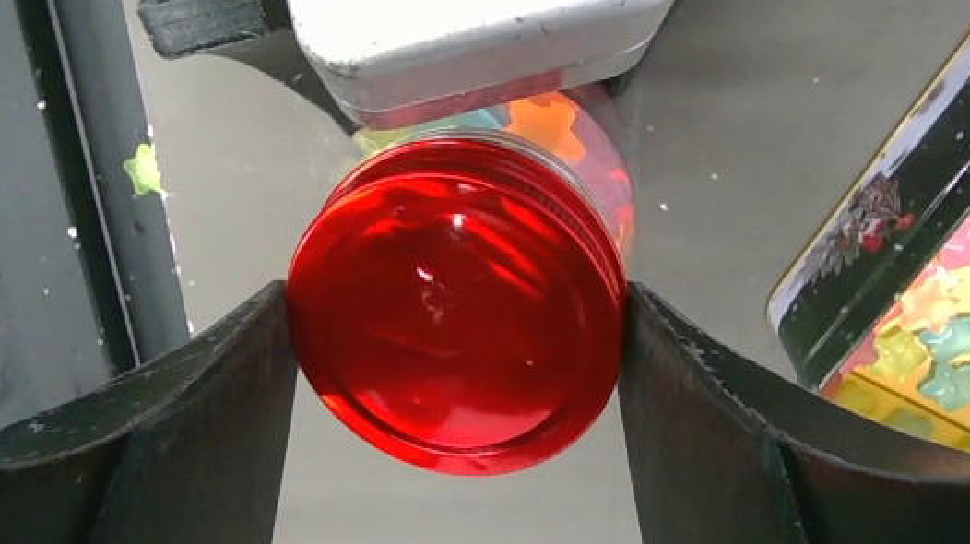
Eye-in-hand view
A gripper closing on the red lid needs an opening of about 2.4 in.
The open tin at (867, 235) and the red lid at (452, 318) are 6.5 in apart.
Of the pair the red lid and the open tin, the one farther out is the open tin.
